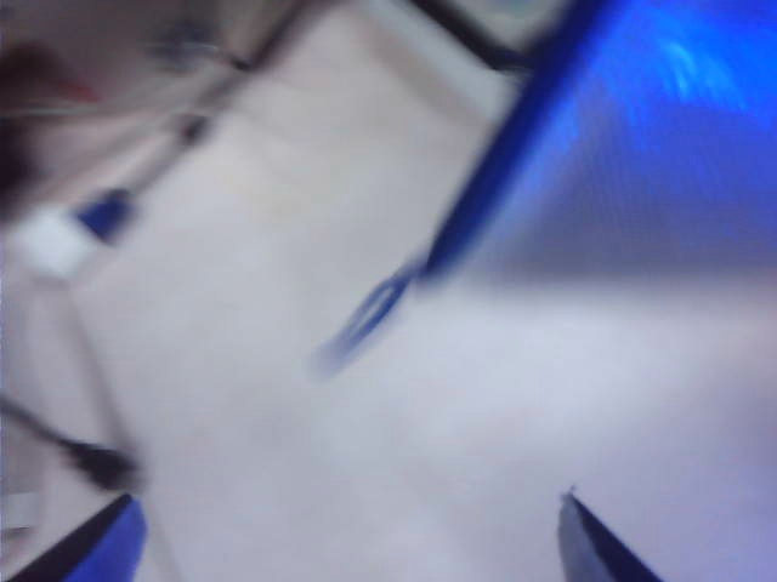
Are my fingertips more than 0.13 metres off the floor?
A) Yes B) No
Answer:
A
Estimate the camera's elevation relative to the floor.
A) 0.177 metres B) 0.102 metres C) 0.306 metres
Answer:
C
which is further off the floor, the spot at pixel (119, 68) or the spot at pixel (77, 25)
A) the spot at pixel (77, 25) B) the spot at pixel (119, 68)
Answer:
A
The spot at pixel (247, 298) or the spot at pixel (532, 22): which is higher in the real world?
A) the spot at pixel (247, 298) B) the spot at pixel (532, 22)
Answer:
B
